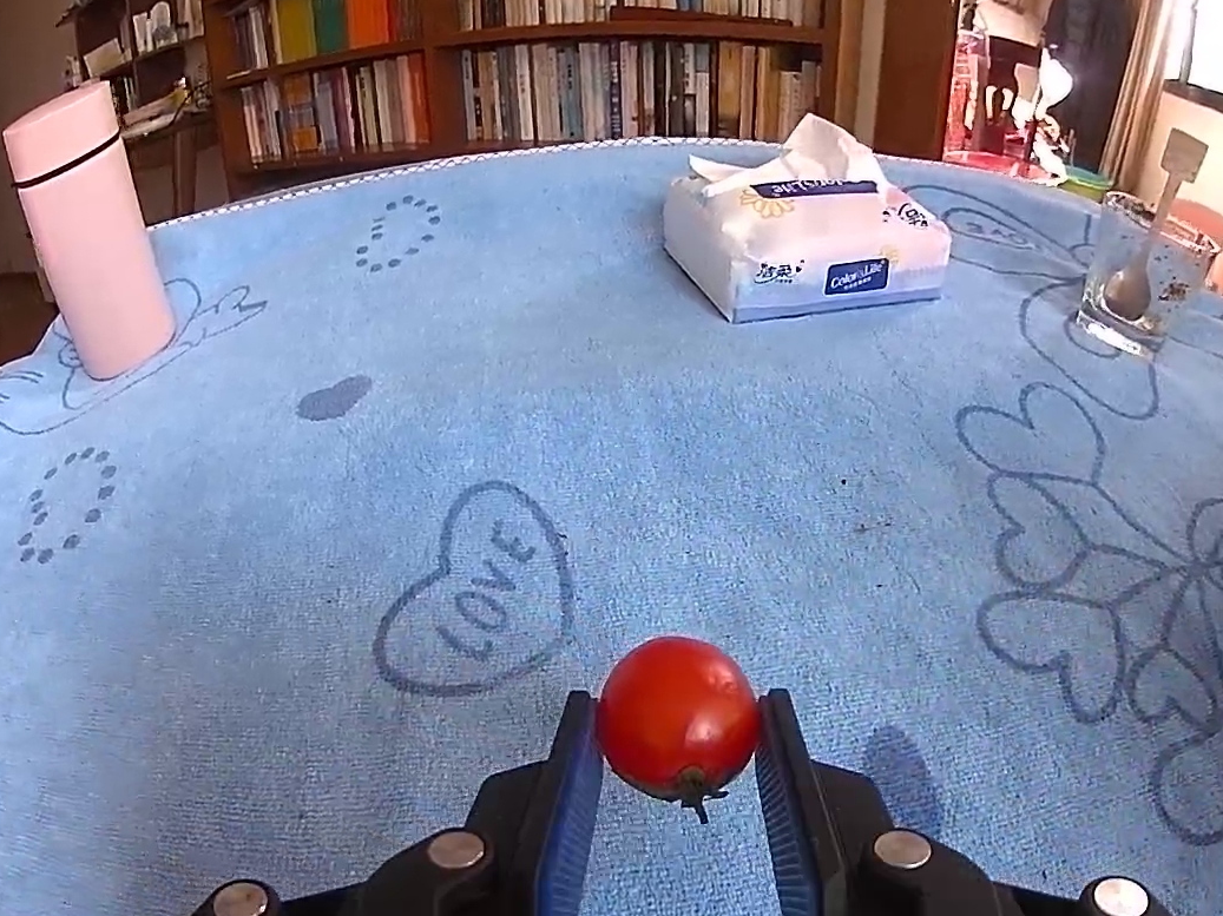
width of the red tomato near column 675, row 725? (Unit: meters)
Around 0.026 meters, I'd say.

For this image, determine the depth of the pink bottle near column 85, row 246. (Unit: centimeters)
That's 25.5 centimeters.

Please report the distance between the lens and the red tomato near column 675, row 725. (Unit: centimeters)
I'd estimate 10.8 centimeters.

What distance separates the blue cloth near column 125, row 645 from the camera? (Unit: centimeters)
It's roughly 17.8 centimeters from the lens.

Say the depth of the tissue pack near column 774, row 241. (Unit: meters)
0.304 meters or so.

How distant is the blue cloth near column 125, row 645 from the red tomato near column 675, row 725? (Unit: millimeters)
I'd say 188 millimeters.

